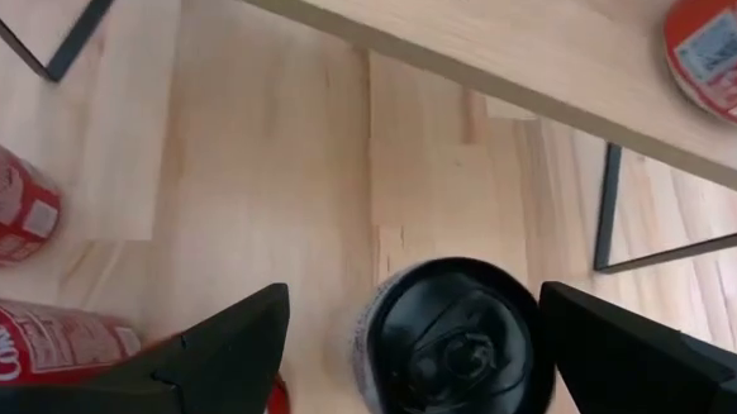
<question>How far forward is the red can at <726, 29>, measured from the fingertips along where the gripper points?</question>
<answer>2.4 in</answer>
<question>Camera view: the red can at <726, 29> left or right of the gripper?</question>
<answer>right</answer>
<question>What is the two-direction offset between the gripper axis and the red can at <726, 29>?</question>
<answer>4.3 in right, 2.8 in up</answer>
